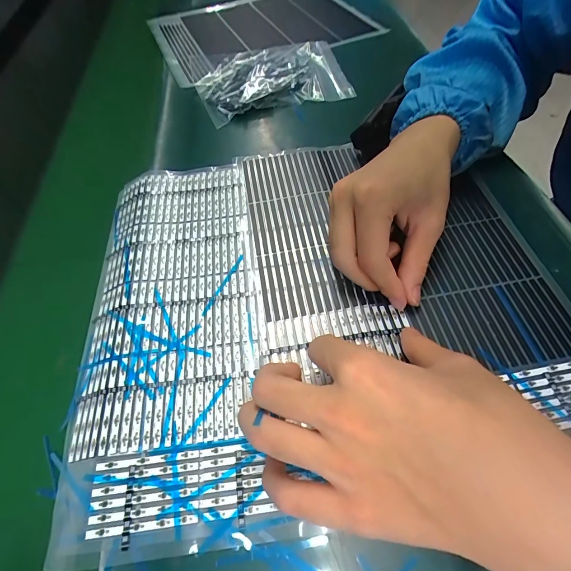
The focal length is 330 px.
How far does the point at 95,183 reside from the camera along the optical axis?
3.114 ft

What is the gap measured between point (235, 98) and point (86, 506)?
0.405m

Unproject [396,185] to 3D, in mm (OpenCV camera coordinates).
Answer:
(73, -65, 218)

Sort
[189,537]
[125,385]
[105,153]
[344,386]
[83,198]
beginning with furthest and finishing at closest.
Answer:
[83,198]
[105,153]
[125,385]
[189,537]
[344,386]

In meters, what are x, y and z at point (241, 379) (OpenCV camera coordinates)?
(-0.030, 0.064, 0.226)

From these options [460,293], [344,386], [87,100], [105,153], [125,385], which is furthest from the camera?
[105,153]

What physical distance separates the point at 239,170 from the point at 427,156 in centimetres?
18.2

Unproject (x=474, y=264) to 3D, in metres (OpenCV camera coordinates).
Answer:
(0.152, -0.017, 0.267)

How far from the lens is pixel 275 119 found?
39.8 centimetres

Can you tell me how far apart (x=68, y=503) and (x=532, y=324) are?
1.066 ft

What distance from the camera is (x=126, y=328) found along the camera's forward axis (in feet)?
0.805

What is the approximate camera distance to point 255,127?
39.1cm

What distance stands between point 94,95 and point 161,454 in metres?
0.644

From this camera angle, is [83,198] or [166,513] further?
[83,198]

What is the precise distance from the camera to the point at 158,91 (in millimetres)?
567

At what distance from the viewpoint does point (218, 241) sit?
290 mm

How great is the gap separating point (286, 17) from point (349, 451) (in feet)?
2.510

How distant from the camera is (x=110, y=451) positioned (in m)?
0.203

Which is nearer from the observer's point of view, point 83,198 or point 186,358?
point 186,358

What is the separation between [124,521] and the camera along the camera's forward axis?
185mm

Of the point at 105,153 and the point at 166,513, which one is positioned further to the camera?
the point at 105,153

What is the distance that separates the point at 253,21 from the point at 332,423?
0.834 m

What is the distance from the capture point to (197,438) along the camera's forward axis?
0.208 metres
